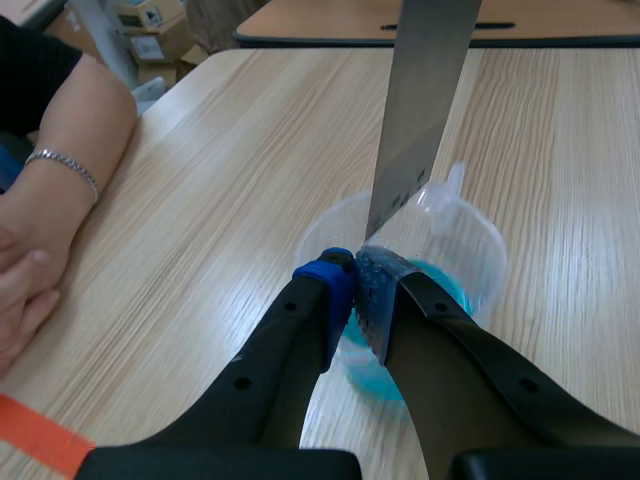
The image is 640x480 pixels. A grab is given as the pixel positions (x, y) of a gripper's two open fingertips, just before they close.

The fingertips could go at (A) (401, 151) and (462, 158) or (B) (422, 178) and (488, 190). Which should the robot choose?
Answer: B

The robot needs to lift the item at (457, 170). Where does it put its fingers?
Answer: [[437, 176], [476, 183]]

